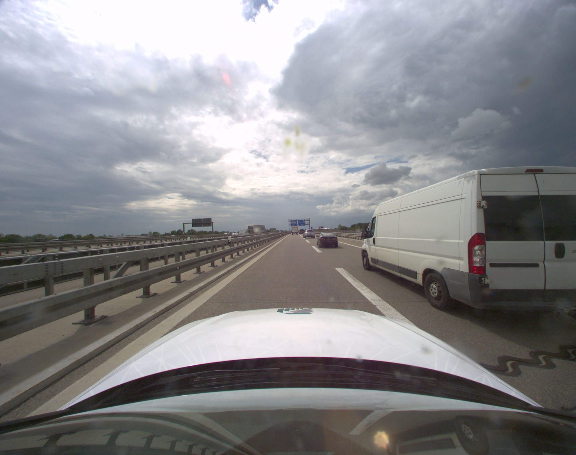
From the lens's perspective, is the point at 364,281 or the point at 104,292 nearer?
the point at 104,292

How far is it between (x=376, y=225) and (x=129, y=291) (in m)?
6.69

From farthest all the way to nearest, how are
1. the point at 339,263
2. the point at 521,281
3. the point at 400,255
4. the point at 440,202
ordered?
the point at 339,263 > the point at 400,255 > the point at 440,202 > the point at 521,281

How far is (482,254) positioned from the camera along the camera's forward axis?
9.93 feet

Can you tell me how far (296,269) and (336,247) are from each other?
406 inches

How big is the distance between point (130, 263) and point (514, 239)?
6.25 meters

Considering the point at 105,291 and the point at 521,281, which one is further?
the point at 105,291

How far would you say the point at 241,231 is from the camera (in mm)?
55960

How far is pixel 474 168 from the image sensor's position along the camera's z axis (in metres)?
3.25

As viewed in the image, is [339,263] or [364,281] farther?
[339,263]

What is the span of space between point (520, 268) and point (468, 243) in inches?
27.6

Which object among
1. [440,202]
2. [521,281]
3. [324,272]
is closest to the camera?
[521,281]

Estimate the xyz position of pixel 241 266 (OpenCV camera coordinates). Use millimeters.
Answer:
(-2149, 1692, 9133)

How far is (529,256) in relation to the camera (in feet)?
8.55

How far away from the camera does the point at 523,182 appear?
8.84 feet

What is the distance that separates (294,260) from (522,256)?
8.59 metres

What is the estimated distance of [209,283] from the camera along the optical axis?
6.19 meters

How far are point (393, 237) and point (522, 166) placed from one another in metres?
3.21

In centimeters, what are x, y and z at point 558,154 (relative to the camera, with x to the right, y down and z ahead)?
(339, -90, 274)

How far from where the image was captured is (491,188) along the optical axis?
9.69ft

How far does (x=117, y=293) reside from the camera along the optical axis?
11.9ft

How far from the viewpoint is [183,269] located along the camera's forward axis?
18.6 feet

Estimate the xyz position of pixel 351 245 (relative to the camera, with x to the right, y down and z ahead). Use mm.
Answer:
(5421, 1773, 19729)
